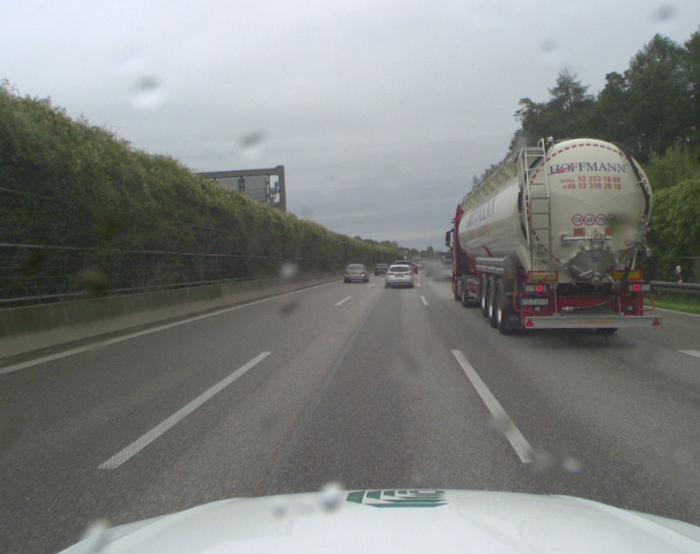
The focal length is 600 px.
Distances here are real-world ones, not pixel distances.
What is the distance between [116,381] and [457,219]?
1790 cm

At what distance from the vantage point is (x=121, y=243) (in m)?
15.9

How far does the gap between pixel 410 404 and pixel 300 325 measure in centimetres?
880

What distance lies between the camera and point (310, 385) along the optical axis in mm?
7758

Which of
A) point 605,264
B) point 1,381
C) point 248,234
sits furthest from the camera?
point 248,234

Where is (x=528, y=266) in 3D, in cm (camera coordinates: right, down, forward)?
(381, -24, 1256)

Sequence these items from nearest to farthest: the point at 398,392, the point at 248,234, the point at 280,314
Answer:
the point at 398,392
the point at 280,314
the point at 248,234

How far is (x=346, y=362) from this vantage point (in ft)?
31.2

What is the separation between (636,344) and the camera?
1064 centimetres

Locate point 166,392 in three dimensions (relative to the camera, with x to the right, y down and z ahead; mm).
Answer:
(-2216, 1374, 7583)

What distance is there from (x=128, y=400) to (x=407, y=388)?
326 cm

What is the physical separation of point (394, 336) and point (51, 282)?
6.95 m

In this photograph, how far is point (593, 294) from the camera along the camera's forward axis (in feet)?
40.9

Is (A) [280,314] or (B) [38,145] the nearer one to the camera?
(B) [38,145]

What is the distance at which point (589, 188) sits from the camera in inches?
370

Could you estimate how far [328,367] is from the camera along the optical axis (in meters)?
9.10

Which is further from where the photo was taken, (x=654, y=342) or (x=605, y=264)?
(x=654, y=342)

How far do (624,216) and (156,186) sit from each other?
12608mm

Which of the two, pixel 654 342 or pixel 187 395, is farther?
pixel 654 342

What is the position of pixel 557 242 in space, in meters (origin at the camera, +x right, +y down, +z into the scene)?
(3.46, -0.56, 9.78)

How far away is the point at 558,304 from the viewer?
1013cm

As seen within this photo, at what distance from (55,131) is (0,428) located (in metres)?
8.23

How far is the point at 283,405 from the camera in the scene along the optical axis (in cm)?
665
